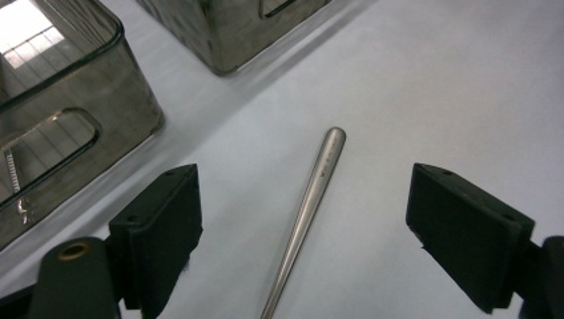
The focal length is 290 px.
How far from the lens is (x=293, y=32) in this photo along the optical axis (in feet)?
0.729

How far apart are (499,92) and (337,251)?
181 mm

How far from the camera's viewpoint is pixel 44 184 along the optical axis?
0.451ft

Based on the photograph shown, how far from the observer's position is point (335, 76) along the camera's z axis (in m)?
0.212

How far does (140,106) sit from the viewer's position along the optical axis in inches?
6.00

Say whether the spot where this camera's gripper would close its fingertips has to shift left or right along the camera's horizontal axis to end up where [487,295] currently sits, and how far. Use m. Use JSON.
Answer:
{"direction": "right", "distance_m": 0.041}

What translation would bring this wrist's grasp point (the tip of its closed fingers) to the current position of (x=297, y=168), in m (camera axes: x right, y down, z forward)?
(0.000, -0.002, 0.070)

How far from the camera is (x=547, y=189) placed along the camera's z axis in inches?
7.65

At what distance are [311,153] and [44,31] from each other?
20.3 cm

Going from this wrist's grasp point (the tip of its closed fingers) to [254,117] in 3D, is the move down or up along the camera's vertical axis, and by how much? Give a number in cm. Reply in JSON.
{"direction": "up", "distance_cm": 3.6}

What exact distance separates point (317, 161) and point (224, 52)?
0.090 metres

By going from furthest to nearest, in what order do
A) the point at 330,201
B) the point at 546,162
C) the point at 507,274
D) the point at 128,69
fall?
1. the point at 546,162
2. the point at 330,201
3. the point at 128,69
4. the point at 507,274

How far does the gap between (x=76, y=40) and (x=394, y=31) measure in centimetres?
23.8

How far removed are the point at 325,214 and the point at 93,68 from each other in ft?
0.447

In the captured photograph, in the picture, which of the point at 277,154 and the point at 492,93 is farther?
the point at 492,93

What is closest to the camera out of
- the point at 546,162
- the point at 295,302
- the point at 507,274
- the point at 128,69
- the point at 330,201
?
the point at 507,274

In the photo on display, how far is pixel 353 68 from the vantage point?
0.709 feet

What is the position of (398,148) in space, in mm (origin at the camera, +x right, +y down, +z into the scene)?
(79, -8, 195)

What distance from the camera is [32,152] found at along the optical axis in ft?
0.548

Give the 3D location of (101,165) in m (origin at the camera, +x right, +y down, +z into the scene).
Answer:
(-0.101, 0.003, 0.161)

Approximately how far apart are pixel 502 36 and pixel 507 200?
148mm

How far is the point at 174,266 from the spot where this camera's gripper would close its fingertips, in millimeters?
57

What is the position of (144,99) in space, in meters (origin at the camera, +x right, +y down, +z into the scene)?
(-0.073, -0.032, 0.152)

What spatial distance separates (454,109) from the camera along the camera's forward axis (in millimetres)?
211

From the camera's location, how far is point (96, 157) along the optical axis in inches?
6.02

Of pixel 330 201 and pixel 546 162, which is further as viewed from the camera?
pixel 546 162

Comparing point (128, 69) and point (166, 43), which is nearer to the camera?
point (128, 69)
